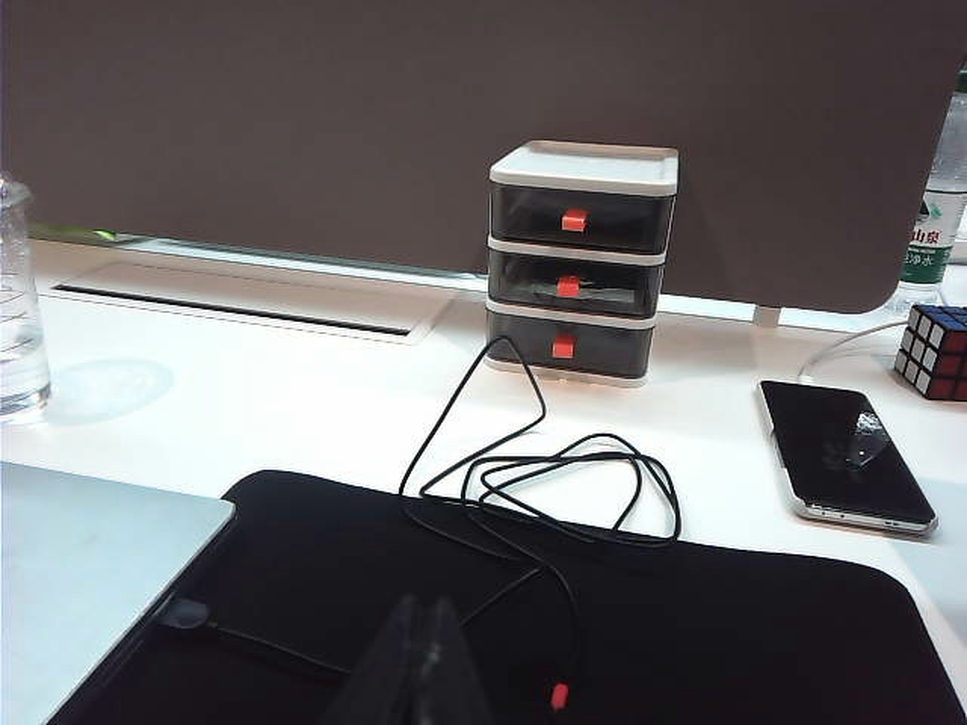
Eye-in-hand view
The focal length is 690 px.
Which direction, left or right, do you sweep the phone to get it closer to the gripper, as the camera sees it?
left
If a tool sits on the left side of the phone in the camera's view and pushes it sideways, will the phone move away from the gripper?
yes
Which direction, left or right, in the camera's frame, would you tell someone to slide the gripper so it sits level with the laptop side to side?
left
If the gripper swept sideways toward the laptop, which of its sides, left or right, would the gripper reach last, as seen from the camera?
left
